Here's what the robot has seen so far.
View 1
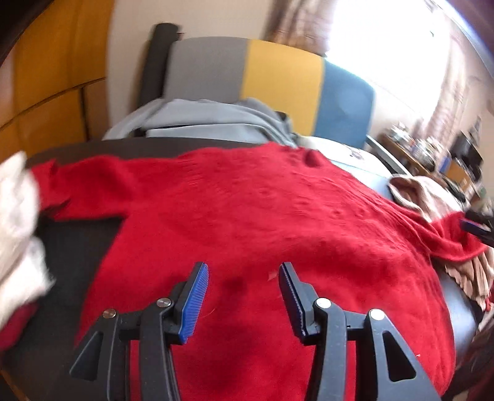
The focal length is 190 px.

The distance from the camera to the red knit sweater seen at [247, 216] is 8.4 inches.
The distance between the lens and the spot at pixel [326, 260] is 6.9 inches.
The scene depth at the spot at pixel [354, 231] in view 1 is 8.4 inches.
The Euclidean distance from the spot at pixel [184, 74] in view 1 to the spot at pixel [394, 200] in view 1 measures 37.2 inches.
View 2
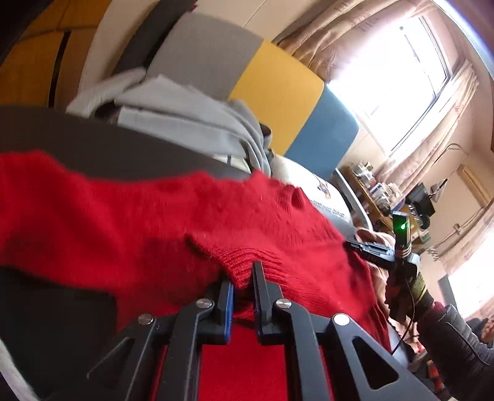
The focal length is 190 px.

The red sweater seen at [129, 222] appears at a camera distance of 6.3 inches.
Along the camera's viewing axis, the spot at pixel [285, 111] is 30.1 inches out.
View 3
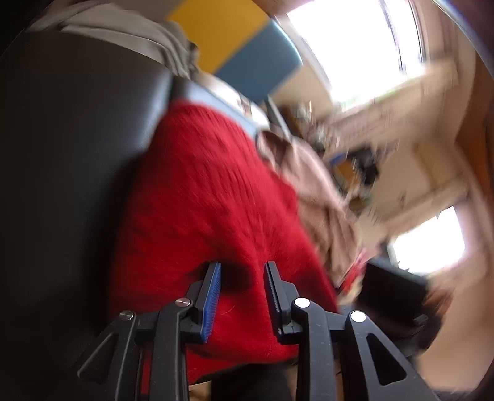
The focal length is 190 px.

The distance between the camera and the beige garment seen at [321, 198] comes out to 19.0 inches.
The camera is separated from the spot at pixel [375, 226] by 95.0 inches.
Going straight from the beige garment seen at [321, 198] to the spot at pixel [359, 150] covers 88.7 inches.
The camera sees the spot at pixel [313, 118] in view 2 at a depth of 31.7 inches.
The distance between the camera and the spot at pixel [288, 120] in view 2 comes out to 31.2 inches.
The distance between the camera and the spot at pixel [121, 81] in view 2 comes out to 15.9 inches.
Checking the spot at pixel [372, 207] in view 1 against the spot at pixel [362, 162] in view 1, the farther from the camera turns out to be the spot at pixel [362, 162] in view 1.
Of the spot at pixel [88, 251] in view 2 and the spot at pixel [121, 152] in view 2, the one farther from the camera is the spot at pixel [121, 152] in view 2.
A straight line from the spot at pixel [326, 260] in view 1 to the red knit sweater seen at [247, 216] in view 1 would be 3.9 inches long.
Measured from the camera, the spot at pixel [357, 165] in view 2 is 50.9 inches away.
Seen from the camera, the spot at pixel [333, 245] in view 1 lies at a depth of 7.2 inches.
